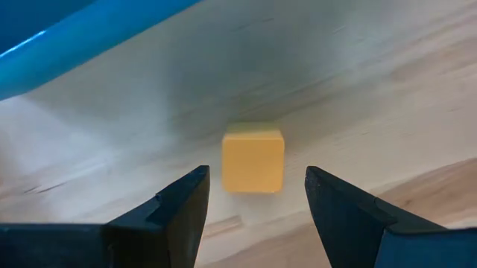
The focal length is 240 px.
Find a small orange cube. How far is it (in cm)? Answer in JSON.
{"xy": [253, 159], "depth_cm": 11.7}
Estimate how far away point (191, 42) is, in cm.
12.9
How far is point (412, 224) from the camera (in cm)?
6.1
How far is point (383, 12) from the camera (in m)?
0.12
